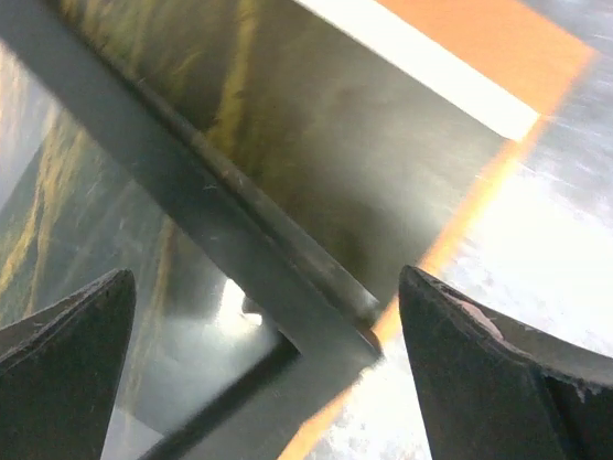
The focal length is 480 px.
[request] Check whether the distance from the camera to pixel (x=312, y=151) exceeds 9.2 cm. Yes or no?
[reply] yes
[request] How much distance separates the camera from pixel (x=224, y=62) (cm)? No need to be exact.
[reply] 17
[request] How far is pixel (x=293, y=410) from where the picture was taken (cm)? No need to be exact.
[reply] 17
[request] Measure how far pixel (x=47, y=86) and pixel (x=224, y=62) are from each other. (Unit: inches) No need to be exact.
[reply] 3
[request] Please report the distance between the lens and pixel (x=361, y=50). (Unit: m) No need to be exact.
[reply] 0.17
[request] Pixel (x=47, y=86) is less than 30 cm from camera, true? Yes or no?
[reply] yes
